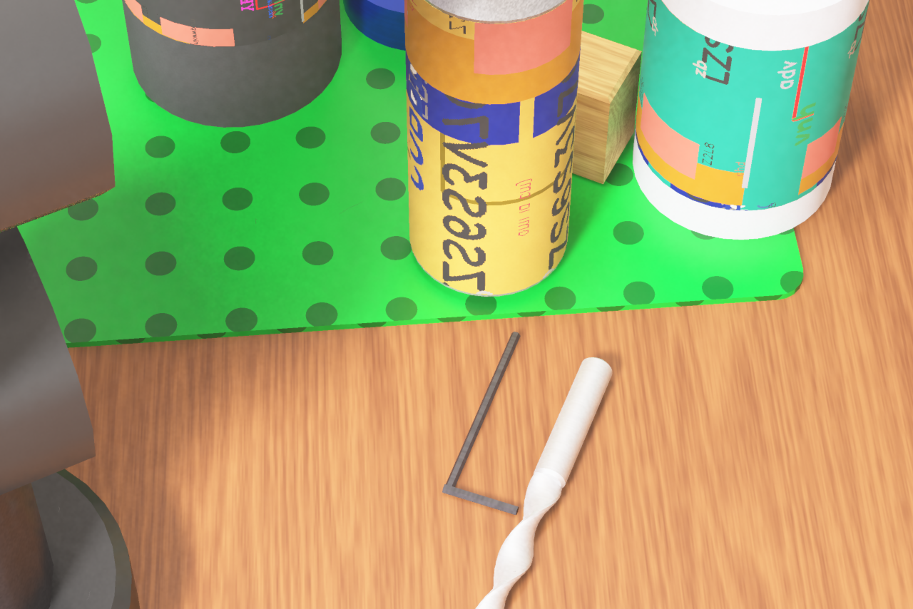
The camera sees the hex key at pixel column 473, row 434 at a depth of 69.0 cm.
The range from the camera to the point at column 170, row 53 is 74.8 cm.
Seen from the camera, the point at column 402, row 120 lies at a depth of 77.2 cm.
Measured from the camera, the point at column 518, row 182 is 67.6 cm away.
The point at column 160, row 254 has a depth from the camera of 73.5 cm.
In camera coordinates, the point at column 303, row 53 has a depth of 75.6 cm.
By my estimate, the point at column 848, row 549 is 66.8 cm from the camera.
